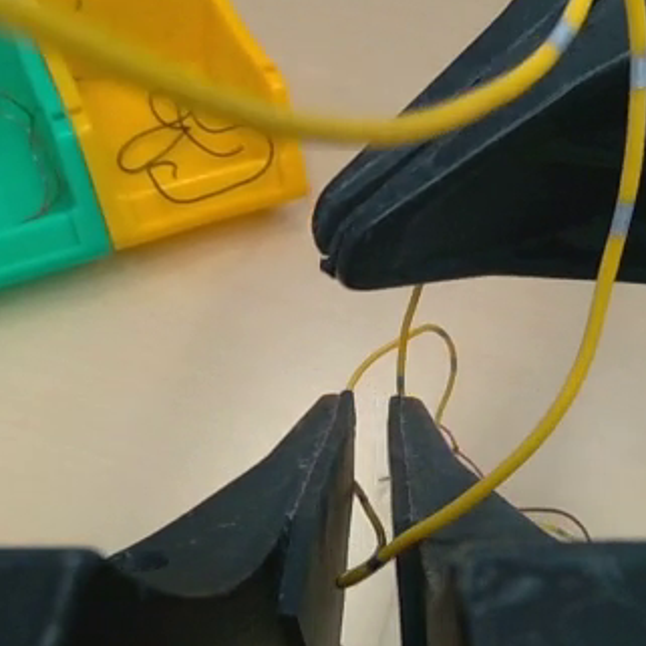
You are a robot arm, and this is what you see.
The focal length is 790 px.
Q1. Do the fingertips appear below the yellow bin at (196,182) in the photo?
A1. Yes.

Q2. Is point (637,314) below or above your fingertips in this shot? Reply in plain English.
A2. In the shot, point (637,314) is above the fingertips.

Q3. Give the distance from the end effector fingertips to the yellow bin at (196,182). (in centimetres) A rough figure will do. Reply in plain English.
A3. 34 cm from the fingertips.

